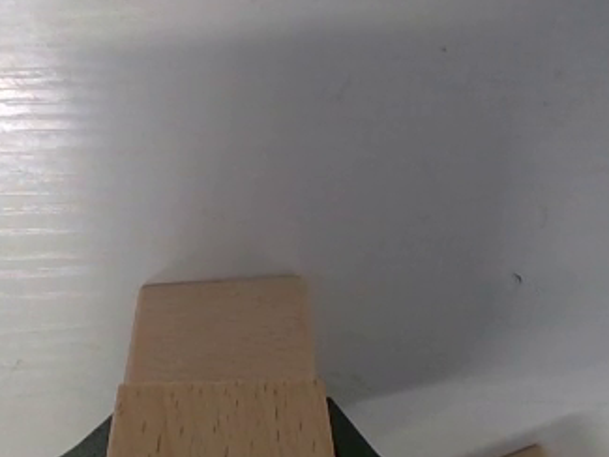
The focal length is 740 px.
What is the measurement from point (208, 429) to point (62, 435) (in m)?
0.07

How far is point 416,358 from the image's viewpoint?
144 millimetres

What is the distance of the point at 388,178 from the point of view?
12.3cm

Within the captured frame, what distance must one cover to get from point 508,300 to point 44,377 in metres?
0.09

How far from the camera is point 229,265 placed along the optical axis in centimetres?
12.9

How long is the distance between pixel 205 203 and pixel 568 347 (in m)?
0.08

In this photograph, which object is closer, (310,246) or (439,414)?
(310,246)

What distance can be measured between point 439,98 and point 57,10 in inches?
2.25

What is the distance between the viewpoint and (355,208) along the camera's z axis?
0.410 ft

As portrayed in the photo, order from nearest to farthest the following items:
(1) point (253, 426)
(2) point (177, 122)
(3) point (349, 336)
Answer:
1. (1) point (253, 426)
2. (2) point (177, 122)
3. (3) point (349, 336)

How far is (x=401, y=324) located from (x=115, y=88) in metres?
0.07

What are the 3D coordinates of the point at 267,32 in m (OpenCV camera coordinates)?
(-0.006, -0.028, 0.108)

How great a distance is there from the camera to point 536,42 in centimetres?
11.3

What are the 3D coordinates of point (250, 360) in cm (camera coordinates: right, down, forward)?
(-0.8, 2.0, 11.0)

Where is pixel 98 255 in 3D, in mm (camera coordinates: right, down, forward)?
(-36, 5, 126)

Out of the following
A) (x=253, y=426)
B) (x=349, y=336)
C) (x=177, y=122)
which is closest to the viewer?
(x=253, y=426)

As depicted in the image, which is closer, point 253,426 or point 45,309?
point 253,426

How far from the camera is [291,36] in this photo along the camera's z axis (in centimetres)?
10.9

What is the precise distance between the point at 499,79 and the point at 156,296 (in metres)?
0.07

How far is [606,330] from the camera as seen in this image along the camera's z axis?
0.473 ft

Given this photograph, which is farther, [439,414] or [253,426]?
[439,414]

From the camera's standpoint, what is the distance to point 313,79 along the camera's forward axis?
11.3 cm

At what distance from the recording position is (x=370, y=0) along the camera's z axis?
107 mm
